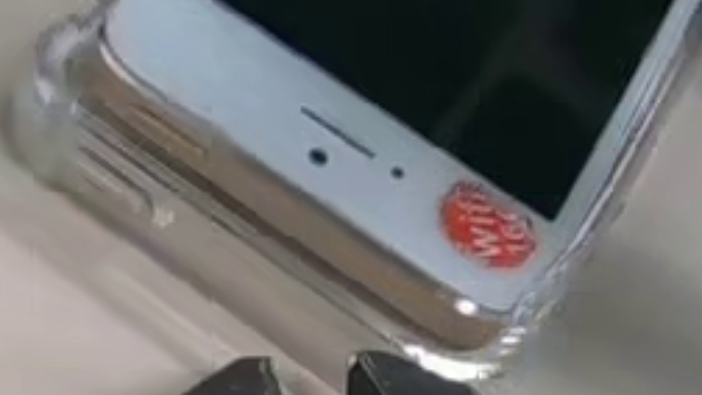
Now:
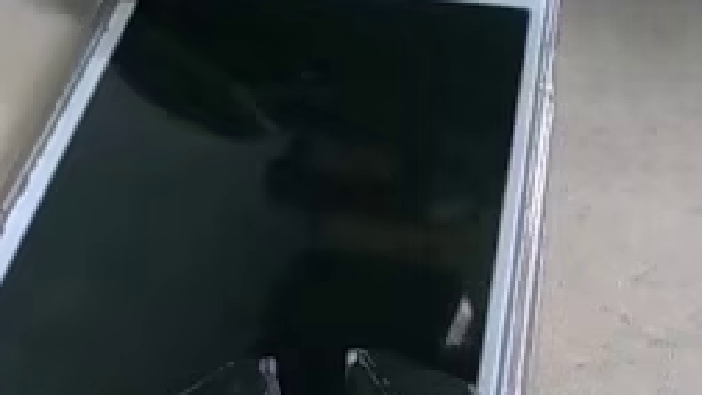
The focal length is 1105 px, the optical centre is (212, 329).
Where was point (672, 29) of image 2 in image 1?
out of view
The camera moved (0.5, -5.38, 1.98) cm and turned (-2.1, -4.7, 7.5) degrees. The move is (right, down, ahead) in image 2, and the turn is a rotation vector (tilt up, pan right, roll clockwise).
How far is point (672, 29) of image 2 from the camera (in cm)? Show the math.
Same point in image 1: out of view, so can't triangulate
Depth by eye ≈ 15.9 cm
